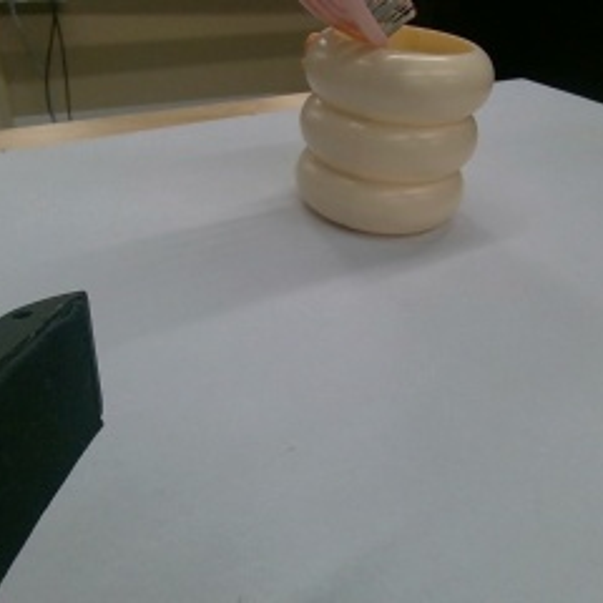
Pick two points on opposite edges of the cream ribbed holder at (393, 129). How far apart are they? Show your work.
Real span ≈ 9.8 cm
Opposite edges: (299, 123), (474, 136)
Apparent span = √((474 - 299)² + (136 - 123)²) = 175 px
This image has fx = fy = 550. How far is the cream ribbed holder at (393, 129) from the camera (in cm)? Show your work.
Distance = focal length · real span / apparent span = 550 · 9.8 / 175 = 30.8 cm
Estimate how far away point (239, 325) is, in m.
0.25
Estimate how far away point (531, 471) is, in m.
0.19
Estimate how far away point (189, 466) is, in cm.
18.4
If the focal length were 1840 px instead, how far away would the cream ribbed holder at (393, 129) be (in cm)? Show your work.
Distance = focal length · real span / apparent span = 1840 · 9.8 / 175 = 103.0 cm
